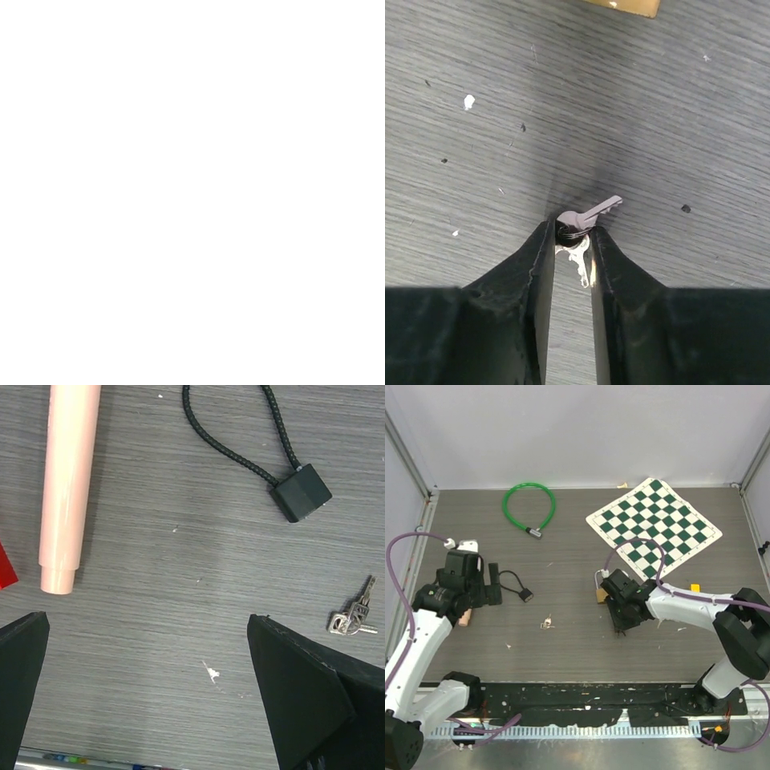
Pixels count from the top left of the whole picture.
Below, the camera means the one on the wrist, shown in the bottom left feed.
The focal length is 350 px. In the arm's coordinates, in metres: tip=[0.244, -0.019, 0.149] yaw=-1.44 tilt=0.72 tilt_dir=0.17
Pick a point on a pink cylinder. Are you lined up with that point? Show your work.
Pink cylinder: pixel (68, 482)
Spot straight below the gripper: (154, 575)
Offset right in the picture ≈ -0.059 m
Offset up in the picture ≈ 0.071 m
Picture right, in the arm's axes = (cos(yaw), sin(yaw)) = (cos(-1.44), sin(-1.44)) = (0.130, -0.991)
Picture up, in the arm's axes = (-sin(yaw), cos(yaw)) = (0.991, 0.130)
Move = offset right * picture right + offset up * picture up = -0.059 * (0.130, -0.991) + 0.071 * (0.991, 0.130) = (0.063, 0.068) m
Goal = tip + move = (0.244, -0.019) + (0.063, 0.068) = (0.307, 0.049) m
Distance to move = sqrt(0.063^2 + 0.068^2) = 0.093 m
Lined up (within 0.02 m)? 0.093 >= 0.02, so no
